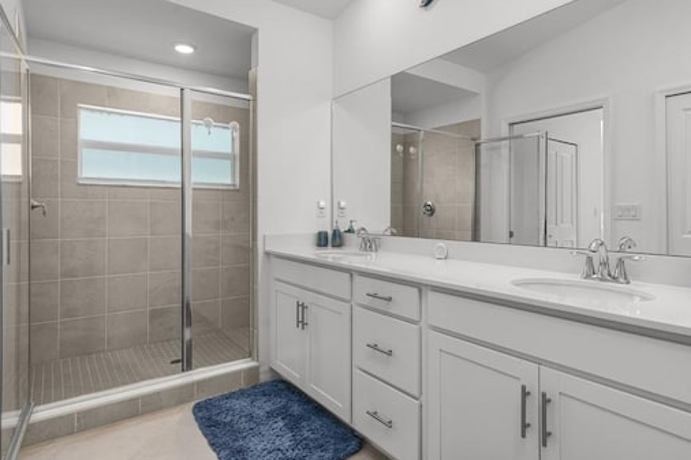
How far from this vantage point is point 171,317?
2.50 metres

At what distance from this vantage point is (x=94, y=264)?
8.70 ft

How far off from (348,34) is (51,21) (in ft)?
6.19

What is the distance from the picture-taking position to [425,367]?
1.42m

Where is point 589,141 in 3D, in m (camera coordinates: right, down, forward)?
(0.95, -0.35, 1.54)

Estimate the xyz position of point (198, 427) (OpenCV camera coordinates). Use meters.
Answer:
(-0.74, 1.00, 1.97)

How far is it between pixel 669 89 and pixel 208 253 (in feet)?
7.61

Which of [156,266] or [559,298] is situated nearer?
[559,298]

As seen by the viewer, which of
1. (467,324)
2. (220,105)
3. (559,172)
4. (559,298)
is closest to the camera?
(559,298)

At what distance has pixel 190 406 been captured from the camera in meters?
2.20

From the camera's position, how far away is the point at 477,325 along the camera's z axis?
125 cm

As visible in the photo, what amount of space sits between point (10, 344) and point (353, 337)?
149 cm

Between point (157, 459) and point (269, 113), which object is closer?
point (157, 459)

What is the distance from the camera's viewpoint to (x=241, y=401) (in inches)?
86.1

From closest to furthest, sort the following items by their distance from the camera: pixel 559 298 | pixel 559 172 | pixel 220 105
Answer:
1. pixel 559 298
2. pixel 559 172
3. pixel 220 105

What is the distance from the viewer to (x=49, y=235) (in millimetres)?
2426

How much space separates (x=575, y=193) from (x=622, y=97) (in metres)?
0.37

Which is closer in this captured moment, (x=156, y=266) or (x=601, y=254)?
(x=601, y=254)

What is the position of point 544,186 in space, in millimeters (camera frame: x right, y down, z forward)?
(858, -190, 1704)

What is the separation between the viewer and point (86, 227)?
2.64 meters

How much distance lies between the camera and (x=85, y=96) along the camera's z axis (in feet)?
7.95

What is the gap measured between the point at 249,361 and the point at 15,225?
1.45 metres

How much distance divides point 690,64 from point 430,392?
1.38 m
